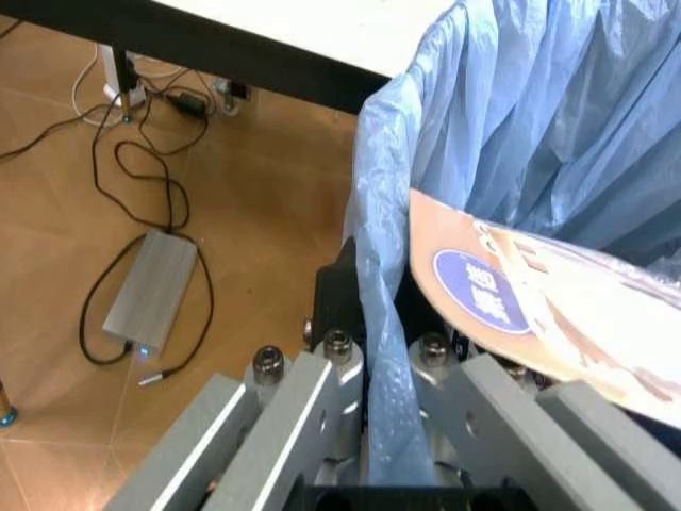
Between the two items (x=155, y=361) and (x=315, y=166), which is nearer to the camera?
(x=155, y=361)

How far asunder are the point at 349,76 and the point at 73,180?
1.055m

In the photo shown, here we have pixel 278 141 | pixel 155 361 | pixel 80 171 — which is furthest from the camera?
pixel 278 141

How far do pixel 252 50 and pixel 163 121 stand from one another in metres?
1.090

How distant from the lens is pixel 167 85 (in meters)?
1.245

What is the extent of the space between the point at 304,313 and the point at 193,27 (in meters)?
0.820

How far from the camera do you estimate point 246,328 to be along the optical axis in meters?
0.958

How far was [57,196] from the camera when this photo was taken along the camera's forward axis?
95.3cm

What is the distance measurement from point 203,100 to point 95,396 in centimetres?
83.3

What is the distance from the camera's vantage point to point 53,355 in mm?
788

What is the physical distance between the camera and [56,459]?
70.9 centimetres

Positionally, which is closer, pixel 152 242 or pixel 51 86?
pixel 152 242

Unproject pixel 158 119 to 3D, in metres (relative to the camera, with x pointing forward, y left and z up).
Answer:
(1.182, 0.620, 0.355)

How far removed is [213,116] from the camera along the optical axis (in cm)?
126.8

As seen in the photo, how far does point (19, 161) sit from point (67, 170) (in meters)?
0.113

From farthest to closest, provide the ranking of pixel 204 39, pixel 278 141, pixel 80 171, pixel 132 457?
1. pixel 278 141
2. pixel 80 171
3. pixel 132 457
4. pixel 204 39

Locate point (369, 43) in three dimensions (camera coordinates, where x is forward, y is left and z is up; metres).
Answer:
(0.264, -0.024, 0.123)

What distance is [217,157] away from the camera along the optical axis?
1.194 meters

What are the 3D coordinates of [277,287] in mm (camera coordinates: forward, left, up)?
(1043, 184, -69)

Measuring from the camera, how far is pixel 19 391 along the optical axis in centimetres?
74.0

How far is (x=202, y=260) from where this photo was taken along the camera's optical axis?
3.304 ft

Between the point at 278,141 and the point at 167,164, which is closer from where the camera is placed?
the point at 167,164

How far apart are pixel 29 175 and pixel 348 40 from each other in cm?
111.0
